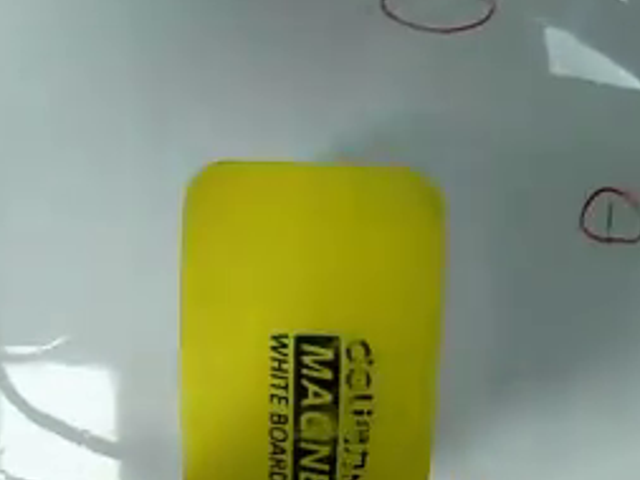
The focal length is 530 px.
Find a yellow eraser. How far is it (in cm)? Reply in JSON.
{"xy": [314, 261], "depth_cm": 9.0}
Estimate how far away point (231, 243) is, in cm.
8.9
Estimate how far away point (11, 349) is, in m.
0.183
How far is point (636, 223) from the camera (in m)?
0.190
